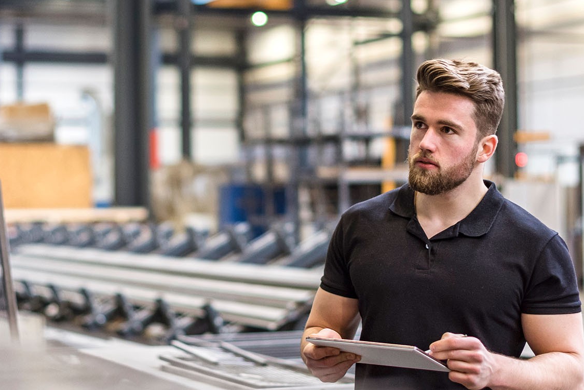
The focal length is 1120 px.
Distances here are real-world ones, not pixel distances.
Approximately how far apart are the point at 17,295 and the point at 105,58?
57.3 feet

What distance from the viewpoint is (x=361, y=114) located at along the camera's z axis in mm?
15769

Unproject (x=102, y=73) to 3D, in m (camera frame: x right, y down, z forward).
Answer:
(-4.14, -2.65, 24.30)

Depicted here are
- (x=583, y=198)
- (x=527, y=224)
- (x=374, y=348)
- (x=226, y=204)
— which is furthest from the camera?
(x=226, y=204)

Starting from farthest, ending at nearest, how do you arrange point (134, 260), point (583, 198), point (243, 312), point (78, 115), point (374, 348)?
point (78, 115), point (583, 198), point (134, 260), point (243, 312), point (374, 348)

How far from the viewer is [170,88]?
24.9 m

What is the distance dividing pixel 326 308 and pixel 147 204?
8.50 metres

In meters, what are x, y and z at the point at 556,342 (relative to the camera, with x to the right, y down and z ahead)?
(0.47, 0.26, 1.99)

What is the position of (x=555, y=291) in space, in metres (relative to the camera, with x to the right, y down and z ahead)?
(0.47, 0.17, 2.00)

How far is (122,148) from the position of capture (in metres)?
10.6

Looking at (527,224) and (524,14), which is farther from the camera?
(524,14)

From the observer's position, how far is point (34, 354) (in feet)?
1.42

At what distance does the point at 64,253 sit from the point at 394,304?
18.5 feet

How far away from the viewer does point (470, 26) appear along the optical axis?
20.1 meters

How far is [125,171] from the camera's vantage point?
1063cm

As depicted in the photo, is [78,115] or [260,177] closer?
[260,177]

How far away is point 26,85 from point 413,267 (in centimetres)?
2259

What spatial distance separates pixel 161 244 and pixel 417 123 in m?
4.96

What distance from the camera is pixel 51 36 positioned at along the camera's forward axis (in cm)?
2399

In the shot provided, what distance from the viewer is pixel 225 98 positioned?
25689 millimetres

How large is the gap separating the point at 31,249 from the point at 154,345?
3.40 metres

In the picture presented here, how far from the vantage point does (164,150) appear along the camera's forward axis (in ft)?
80.9

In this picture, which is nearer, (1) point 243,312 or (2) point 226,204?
(1) point 243,312
